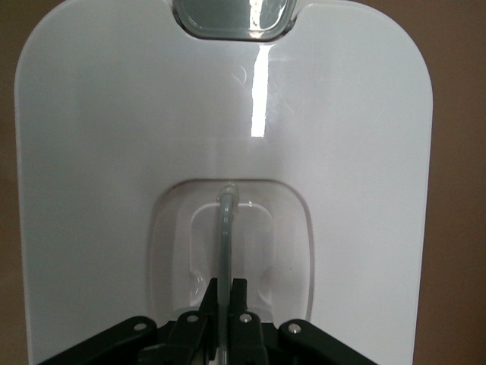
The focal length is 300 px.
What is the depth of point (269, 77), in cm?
16.4
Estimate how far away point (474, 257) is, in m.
0.410
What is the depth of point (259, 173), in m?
0.172
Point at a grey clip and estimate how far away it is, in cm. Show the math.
Location: (235, 15)
Edge pixels: (176, 20), (295, 20)
Span in the image = 295 - 176 = 119 px
Actual span: about 6.5 cm
Depth = focal length * actual span / span in the image = 300 * 6.5 / 119 = 16.4 cm
